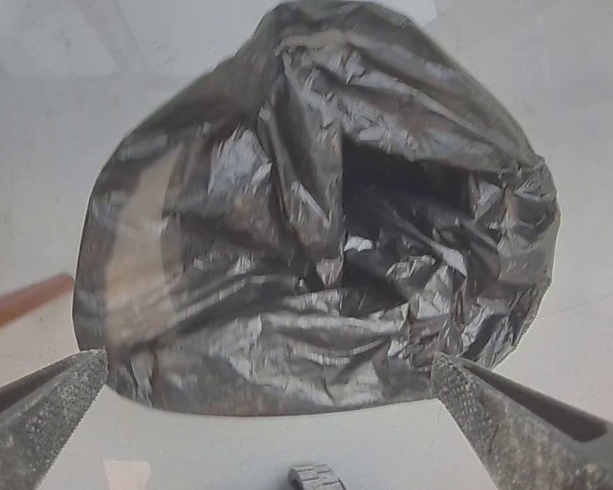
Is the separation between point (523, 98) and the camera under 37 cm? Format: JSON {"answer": false}
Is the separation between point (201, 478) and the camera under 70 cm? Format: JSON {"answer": true}
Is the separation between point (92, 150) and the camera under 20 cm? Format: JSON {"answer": false}
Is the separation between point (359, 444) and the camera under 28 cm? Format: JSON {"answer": false}
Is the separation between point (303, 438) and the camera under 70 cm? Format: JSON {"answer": true}
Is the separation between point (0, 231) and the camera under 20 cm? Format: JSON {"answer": false}
